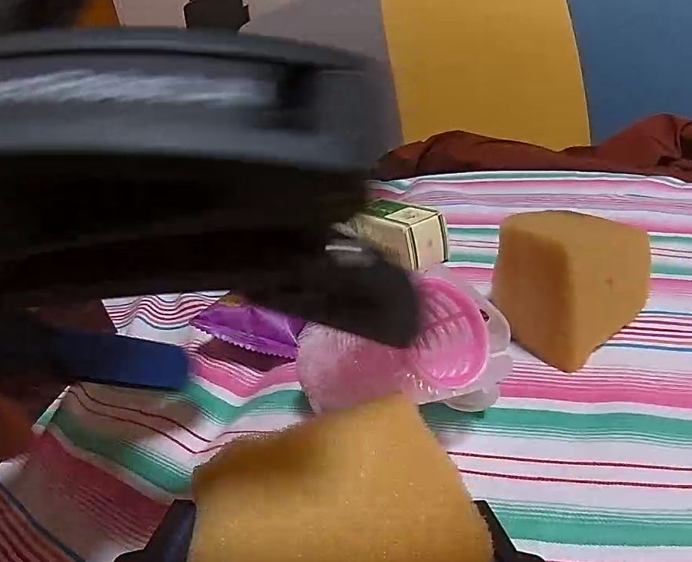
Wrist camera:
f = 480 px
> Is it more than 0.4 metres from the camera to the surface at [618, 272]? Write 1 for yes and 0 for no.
0
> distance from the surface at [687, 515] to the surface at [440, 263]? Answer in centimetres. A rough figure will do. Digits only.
20
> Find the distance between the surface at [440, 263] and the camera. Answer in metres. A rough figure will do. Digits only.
0.28
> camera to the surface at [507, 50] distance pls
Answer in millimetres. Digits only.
822
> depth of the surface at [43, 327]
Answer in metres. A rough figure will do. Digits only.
0.12
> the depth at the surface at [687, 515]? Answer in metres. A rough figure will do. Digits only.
0.10
